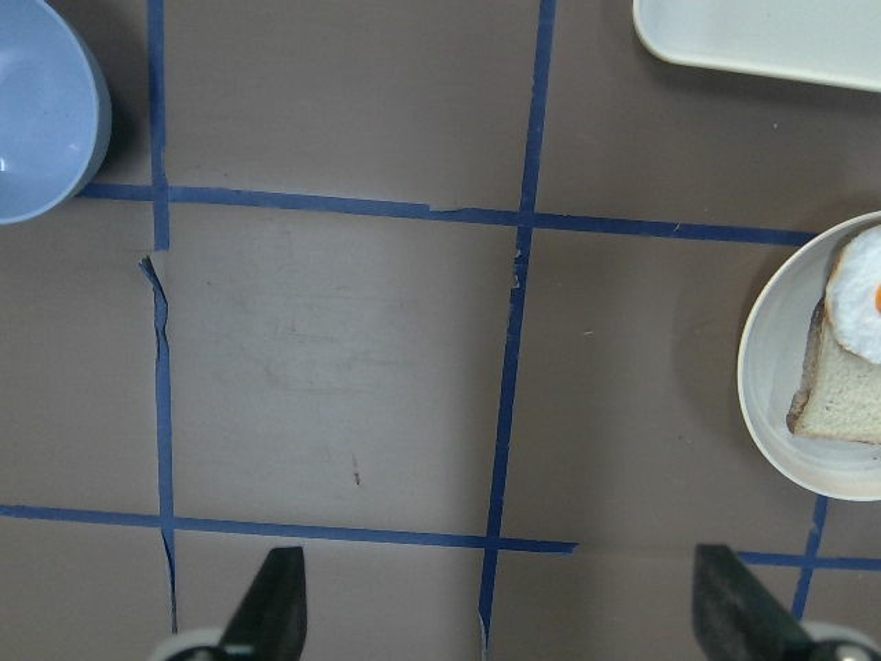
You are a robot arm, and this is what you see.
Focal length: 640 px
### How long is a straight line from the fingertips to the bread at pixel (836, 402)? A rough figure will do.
about 15in

